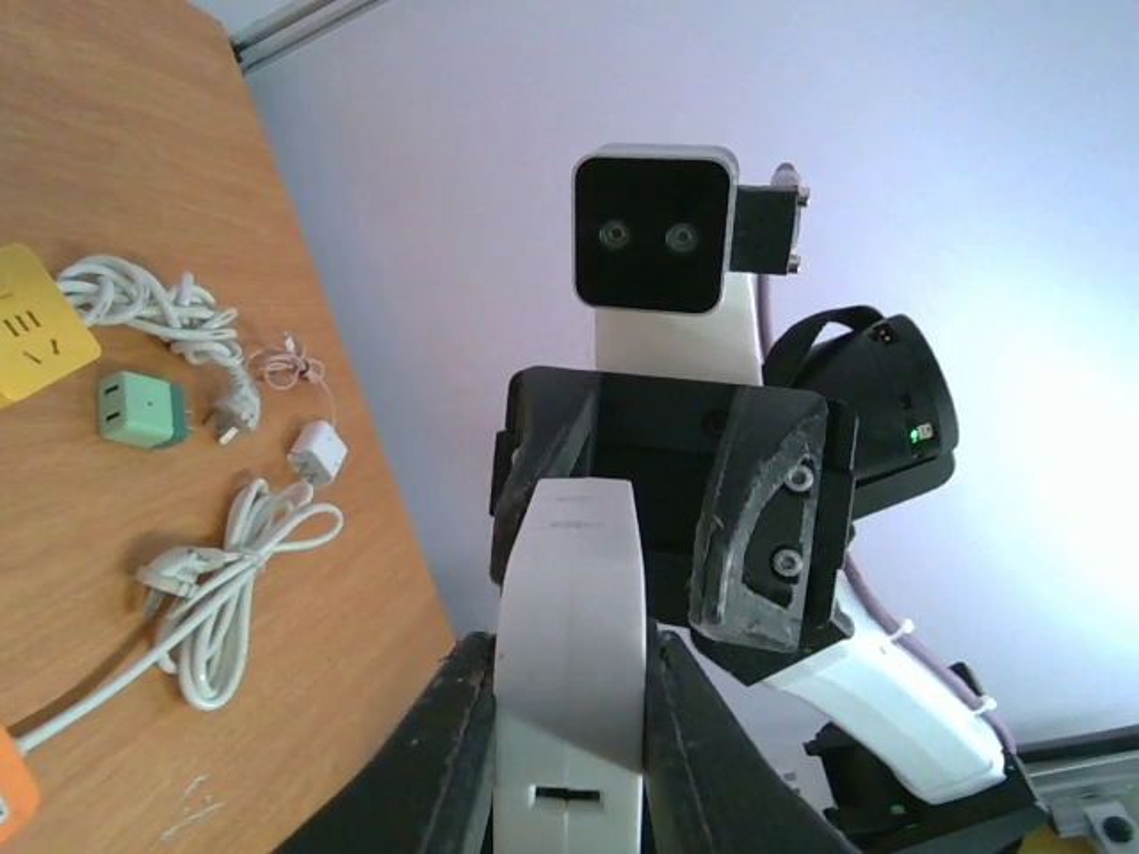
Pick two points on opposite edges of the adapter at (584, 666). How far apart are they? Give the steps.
True span: about 1.7 cm
Edges: (493, 666), (645, 666)
Span in pixels = 645 - 493 = 152 px
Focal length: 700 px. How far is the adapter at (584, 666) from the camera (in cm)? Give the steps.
Distance from the camera = focal length * true span / span in pixels = 700 * 1.7 / 152 = 7.8 cm
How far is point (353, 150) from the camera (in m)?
0.762
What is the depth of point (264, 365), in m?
0.573
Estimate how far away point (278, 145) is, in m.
0.777
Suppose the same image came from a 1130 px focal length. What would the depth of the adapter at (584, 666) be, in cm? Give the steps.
Distance from the camera = focal length * true span / span in pixels = 1130 * 1.7 / 152 = 12.6 cm
